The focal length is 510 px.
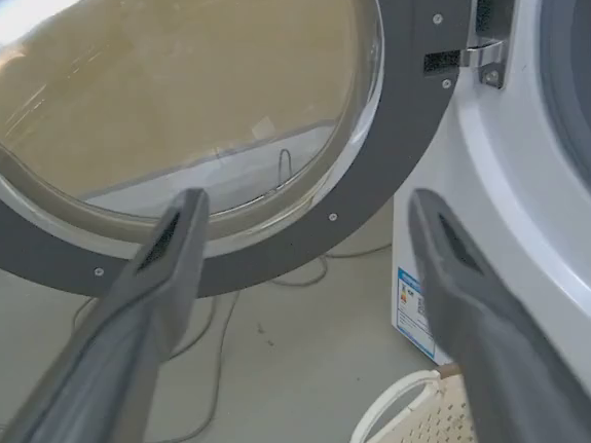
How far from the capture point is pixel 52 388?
6.8 cm

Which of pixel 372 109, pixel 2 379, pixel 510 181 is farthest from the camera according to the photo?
pixel 2 379

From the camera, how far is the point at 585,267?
43.5cm

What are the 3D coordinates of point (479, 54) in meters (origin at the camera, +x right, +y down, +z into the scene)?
(0.154, -0.139, 0.409)

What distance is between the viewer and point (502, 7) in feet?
1.299

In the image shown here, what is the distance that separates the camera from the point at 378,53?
1.239 feet

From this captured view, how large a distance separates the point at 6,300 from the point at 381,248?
0.658 metres

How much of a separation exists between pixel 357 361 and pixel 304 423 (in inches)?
4.73

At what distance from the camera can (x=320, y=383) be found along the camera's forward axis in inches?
27.44

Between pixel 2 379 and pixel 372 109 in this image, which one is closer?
pixel 372 109

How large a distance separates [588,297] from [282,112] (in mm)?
307

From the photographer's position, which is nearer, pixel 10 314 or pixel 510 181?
pixel 510 181

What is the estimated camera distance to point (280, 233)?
44.6cm

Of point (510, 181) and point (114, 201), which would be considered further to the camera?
point (510, 181)

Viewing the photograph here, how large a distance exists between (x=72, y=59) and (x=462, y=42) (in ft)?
0.963

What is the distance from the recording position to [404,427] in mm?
494

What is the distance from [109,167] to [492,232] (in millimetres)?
352

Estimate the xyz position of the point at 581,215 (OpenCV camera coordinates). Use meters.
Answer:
(0.240, -0.005, 0.420)

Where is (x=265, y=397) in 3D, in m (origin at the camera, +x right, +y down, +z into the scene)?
(-0.040, 0.231, 0.687)

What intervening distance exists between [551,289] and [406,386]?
0.158 meters

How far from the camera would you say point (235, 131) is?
0.381m

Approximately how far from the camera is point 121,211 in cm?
39.4

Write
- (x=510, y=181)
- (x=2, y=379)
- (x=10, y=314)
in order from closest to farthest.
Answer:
(x=510, y=181)
(x=2, y=379)
(x=10, y=314)
